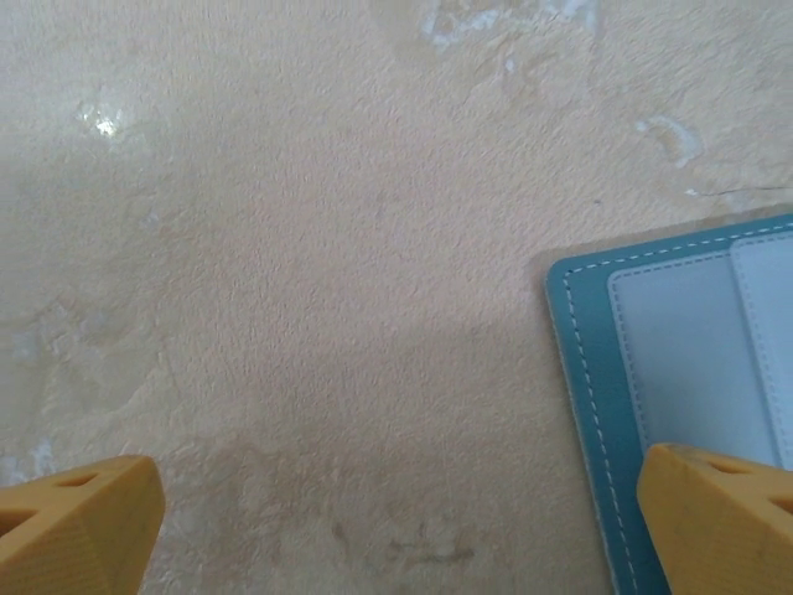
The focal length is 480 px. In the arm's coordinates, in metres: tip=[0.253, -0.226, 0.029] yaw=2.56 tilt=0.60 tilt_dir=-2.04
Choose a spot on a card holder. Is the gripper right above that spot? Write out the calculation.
Card holder: at (673, 327)
Where the gripper would land: (400, 456)
Offset right in the picture ~ 0.057 m
Offset up in the picture ~ 0.028 m
Picture right, in the arm's axes = (cos(yaw), sin(yaw)) = (cos(2.56), sin(2.56)) = (-0.836, 0.549)
Picture up, in the arm's axes = (-sin(yaw), cos(yaw)) = (-0.549, -0.836)
Move = offset right * picture right + offset up * picture up = 0.057 * (-0.836, 0.549) + 0.028 * (-0.549, -0.836) = (-0.063, 0.008) m
New position = tip + move = (0.253, -0.226) + (-0.063, 0.008) = (0.190, -0.218) m
Length of the move = sqrt((-0.063)**2 + 0.008**2) = 0.064 m
Lined up (within 0.02 m)? 0.064 >= 0.02, so no
